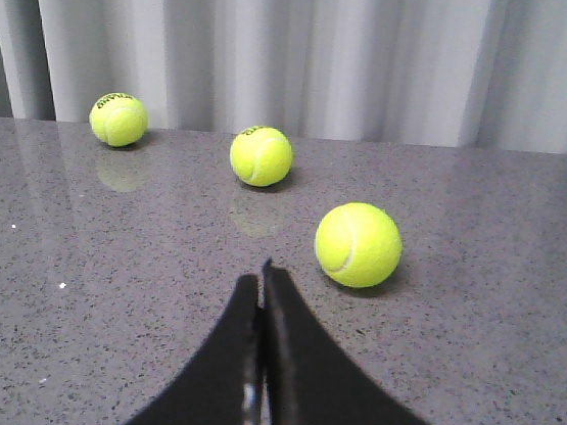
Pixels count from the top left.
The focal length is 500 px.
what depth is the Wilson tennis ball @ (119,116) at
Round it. 60 cm.
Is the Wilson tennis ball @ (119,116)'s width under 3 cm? No.
